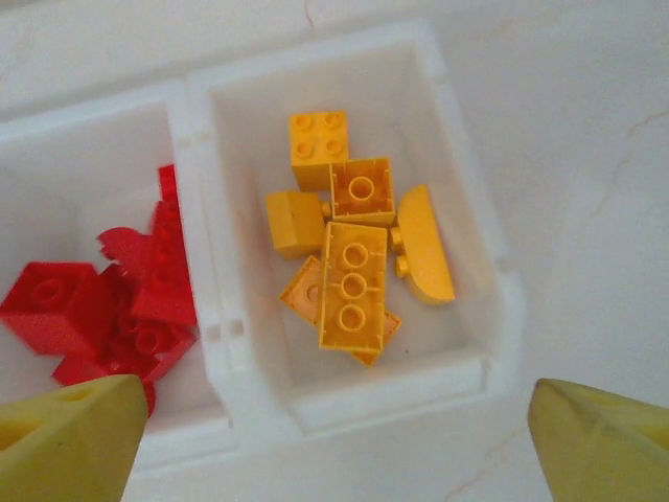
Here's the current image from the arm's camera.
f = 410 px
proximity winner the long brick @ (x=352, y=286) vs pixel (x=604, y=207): the long brick @ (x=352, y=286)
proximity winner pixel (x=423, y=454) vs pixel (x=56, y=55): pixel (x=423, y=454)
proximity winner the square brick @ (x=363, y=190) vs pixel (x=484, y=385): pixel (x=484, y=385)
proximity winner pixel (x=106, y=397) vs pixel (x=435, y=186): pixel (x=106, y=397)
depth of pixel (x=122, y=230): 227 millimeters
